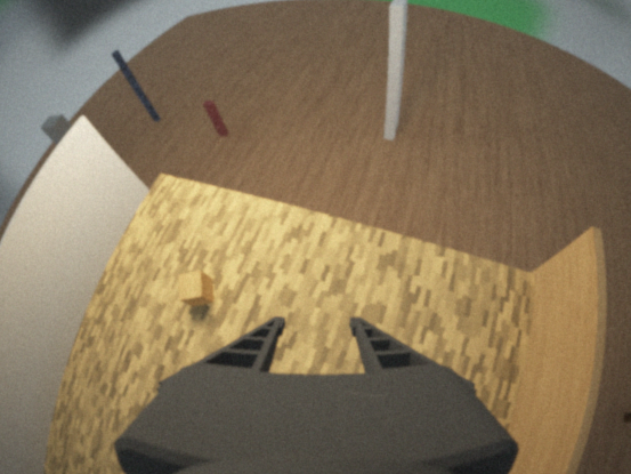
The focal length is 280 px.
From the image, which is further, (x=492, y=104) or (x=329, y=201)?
(x=492, y=104)

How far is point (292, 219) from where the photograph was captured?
524mm

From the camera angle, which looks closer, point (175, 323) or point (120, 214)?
point (175, 323)

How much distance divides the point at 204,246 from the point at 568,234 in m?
1.874

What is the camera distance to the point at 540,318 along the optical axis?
1.143 feet

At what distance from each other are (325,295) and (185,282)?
0.243m

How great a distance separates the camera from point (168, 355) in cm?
43.1

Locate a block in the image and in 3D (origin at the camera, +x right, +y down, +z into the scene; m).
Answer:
(195, 288), at (-0.202, 0.087, 0.435)

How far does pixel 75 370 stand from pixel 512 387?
0.893 metres

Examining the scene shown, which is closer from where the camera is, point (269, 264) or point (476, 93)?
point (269, 264)

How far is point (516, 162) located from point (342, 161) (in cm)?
117.2

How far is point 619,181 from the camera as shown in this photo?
1.270 metres

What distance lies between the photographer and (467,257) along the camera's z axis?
0.445 meters

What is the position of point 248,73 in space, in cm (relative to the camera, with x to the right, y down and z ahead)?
(-63.6, -153.9, 226.2)

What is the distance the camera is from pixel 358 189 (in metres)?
1.502

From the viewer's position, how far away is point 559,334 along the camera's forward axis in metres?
0.279

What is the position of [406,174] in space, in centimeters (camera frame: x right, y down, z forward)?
(52.3, -35.9, 150.9)

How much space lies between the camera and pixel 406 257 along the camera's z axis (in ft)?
1.515
